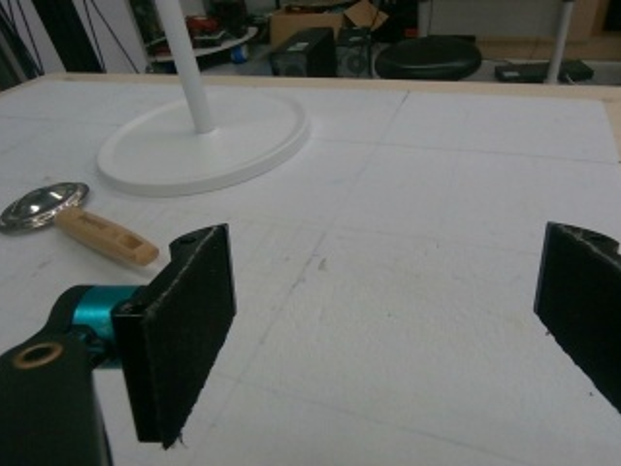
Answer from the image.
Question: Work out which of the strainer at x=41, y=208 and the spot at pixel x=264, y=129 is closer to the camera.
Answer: The strainer at x=41, y=208 is in front.

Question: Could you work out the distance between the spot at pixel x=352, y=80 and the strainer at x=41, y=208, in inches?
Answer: It's about 14.4 in.

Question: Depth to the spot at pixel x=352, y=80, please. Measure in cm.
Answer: Approximately 53.1 cm.

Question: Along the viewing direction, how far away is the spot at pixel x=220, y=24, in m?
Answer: It's 3.095 m away.

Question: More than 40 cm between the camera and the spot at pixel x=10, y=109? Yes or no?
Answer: Yes.

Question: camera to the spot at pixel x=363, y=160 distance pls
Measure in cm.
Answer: About 36.4 cm from the camera.

